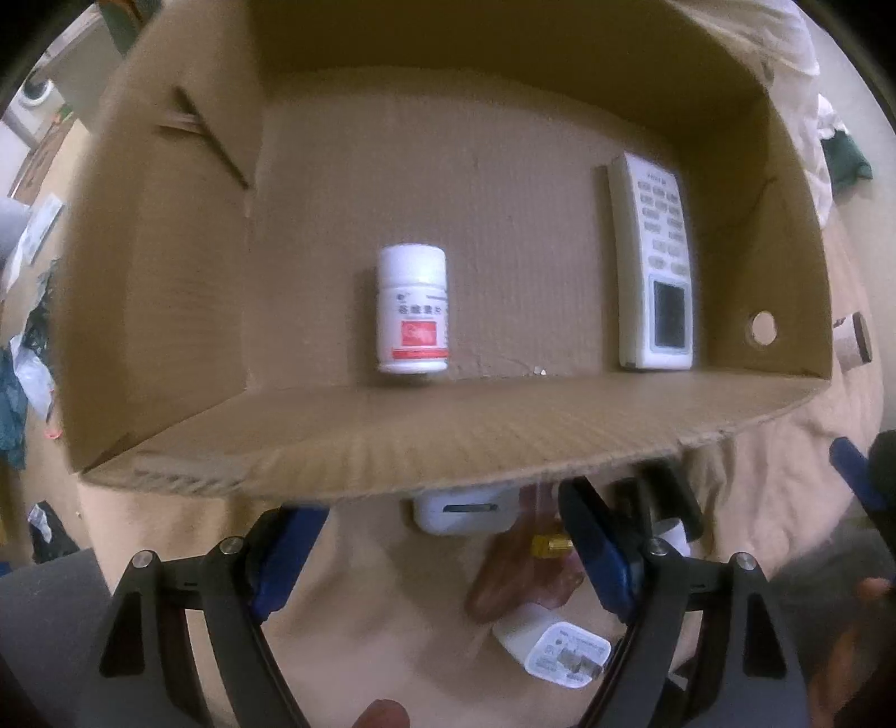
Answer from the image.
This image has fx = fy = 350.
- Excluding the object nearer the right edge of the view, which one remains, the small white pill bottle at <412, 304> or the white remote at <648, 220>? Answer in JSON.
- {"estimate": "the small white pill bottle"}
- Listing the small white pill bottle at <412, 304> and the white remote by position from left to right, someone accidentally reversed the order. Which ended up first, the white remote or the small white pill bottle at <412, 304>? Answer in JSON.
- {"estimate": "the white remote"}
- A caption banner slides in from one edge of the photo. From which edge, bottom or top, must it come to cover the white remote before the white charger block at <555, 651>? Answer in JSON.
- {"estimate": "top"}
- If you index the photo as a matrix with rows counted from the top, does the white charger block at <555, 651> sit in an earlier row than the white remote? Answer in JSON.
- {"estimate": "no"}
